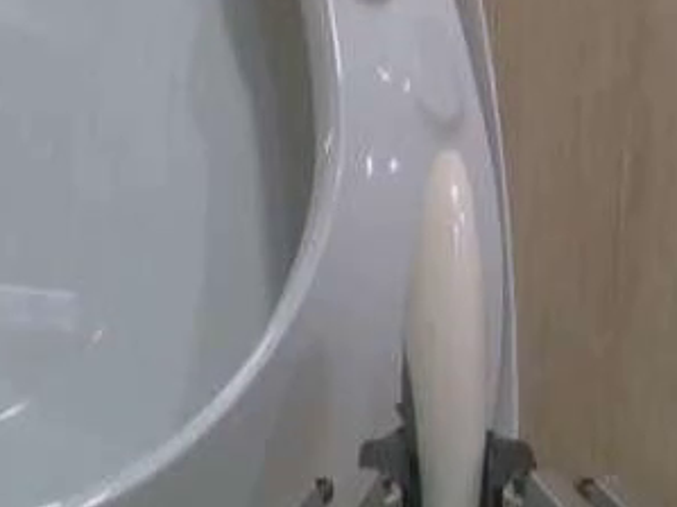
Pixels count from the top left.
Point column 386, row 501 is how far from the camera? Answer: 0.161 metres, roughly.
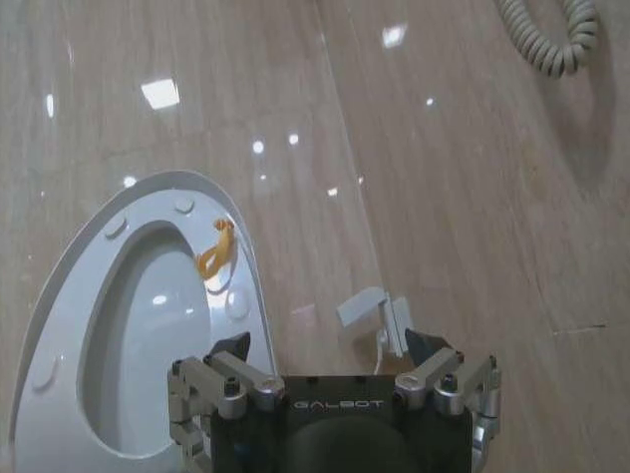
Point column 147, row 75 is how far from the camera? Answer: 0.919 metres, roughly.
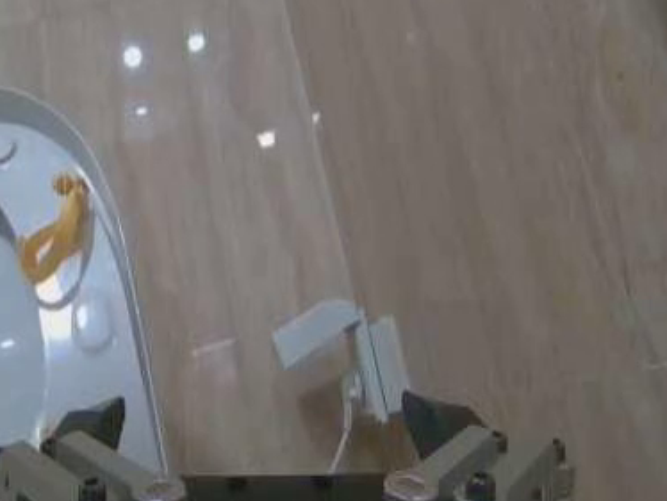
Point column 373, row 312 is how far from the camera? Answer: 0.779 metres, roughly.
